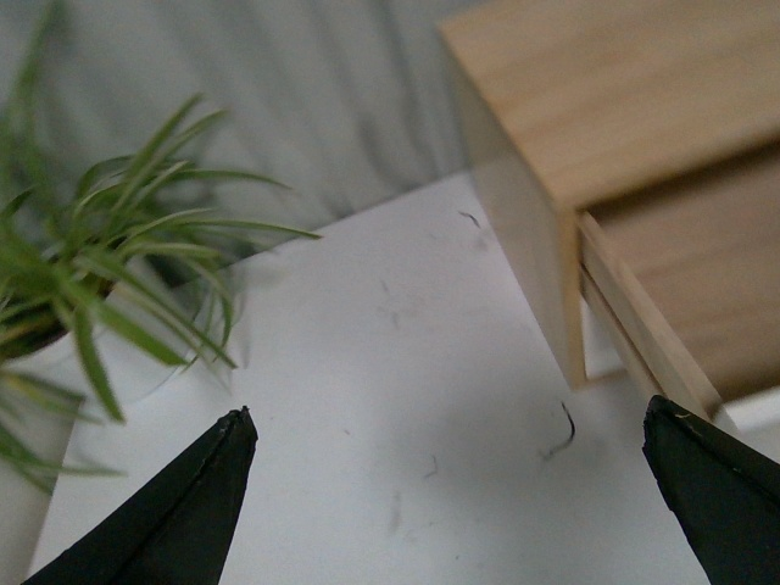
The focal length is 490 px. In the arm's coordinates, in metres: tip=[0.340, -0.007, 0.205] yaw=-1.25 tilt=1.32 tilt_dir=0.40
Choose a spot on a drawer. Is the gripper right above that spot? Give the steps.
Drawer: pixel (680, 255)
Where the gripper would land: below the picture
Gap right in the picture ~ 0.129 m
Gap up in the picture ~ 0.164 m
Picture right, in the arm's axes = (cos(yaw), sin(yaw)) = (cos(-1.25), sin(-1.25)) = (0.315, -0.949)
Picture up, in the arm's axes = (-sin(yaw), cos(yaw)) = (0.949, 0.315)
Move = gap right * picture right + gap up * picture up = 0.129 * (0.315, -0.949) + 0.164 * (0.949, 0.315) = (0.196, -0.071) m
Goal = tip + move = (0.340, -0.007) + (0.196, -0.071) = (0.536, -0.078) m
Length of the move = sqrt(0.196**2 + (-0.071)**2) = 0.208 m
Lined up (within 0.02 m)? 0.208 >= 0.02, so no
